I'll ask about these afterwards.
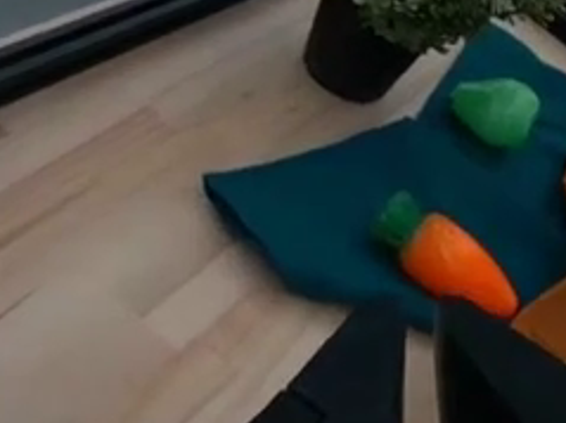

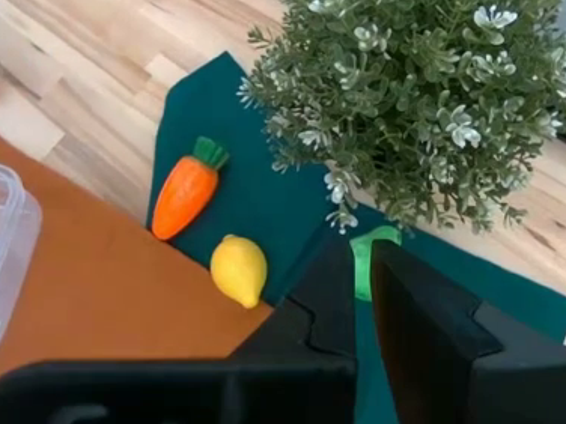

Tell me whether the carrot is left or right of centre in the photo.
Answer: left
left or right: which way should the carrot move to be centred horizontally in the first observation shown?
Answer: left
